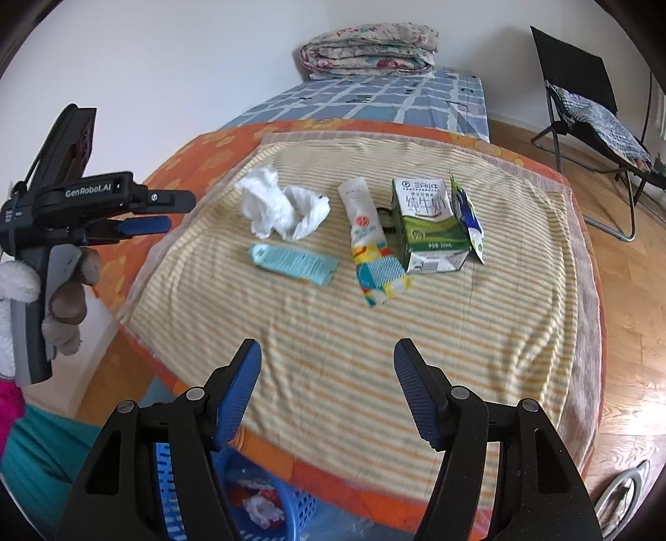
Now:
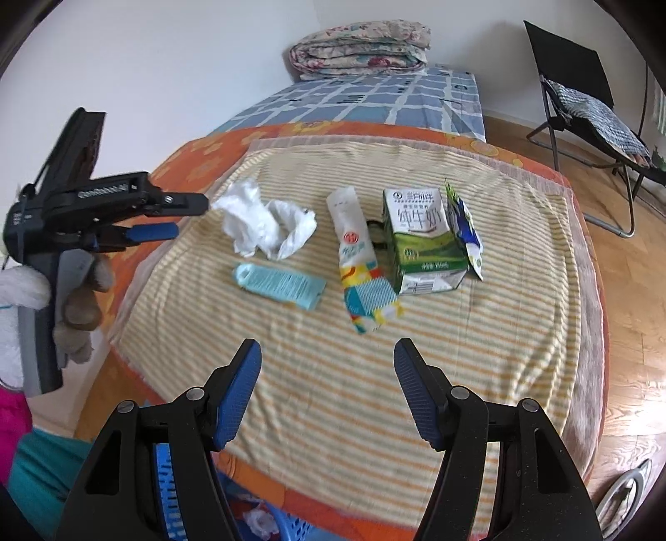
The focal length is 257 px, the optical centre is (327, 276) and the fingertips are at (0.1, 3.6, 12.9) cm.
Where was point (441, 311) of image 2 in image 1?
[445, 290]
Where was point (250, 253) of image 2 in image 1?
[265, 234]
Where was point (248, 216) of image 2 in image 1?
[268, 197]
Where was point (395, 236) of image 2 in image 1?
[403, 219]
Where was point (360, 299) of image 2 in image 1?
[371, 274]
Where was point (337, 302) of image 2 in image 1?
[348, 279]
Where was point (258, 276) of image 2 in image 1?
[273, 256]
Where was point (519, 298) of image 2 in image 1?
[518, 281]
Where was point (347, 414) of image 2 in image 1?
[357, 383]
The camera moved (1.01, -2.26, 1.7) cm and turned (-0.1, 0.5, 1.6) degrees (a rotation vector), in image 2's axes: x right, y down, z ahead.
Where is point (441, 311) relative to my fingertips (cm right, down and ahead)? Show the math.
In image 1: (445, 290)
Lens distortion: too large to triangulate
Depth by eye ≈ 21.9 cm
Right of the camera ≈ 10.5 cm
Down from the camera ≈ 3.3 cm
From the fingertips = (right, down, depth) − fingertips = (10.5, 3.3, 21.9) − (0.1, 3.6, 12.9) = (10.4, -0.3, 9.0) cm
If I closed now, would that point be between the fingertips? no
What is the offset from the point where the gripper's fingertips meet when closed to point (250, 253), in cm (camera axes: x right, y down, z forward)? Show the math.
In image 1: (265, 234)
Lens distortion: small
Without the rotation = (265, 234) rotated by (0.1, -0.5, -1.6) degrees = (261, 235)
Shift in y = 235 − 253 = -18 px
Pixels from centre = 235 − 276 = -41 px
Depth = (focal length × move down − pixels from centre × move ahead) ÷ shift = (257 × (-2.26) − (-41) × 1.7) ÷ (-18) = (-580.82 − (-69.7)) ÷ (-18) = -511.12 ÷ (-18) = 28.4 cm
Right of the camera ≈ -8.9 cm
Down from the camera ≈ -2.7 cm
From the fingertips = (right, down, depth) − fingertips = (-8.9, -2.7, 28.4) − (0.1, 3.6, 12.9) = (-9.0, -6.3, 15.5) cm
If I closed now, would that point be between the fingertips? no
